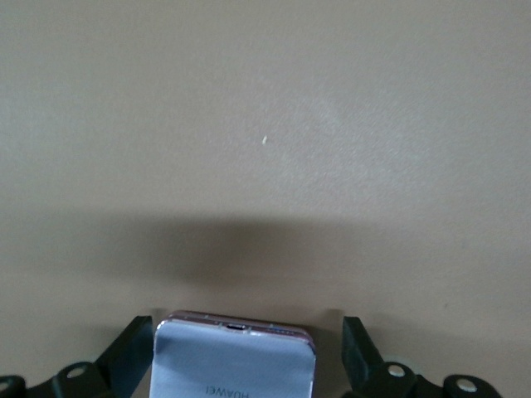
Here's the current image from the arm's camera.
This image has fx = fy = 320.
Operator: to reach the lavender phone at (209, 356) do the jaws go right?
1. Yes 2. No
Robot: 2. No
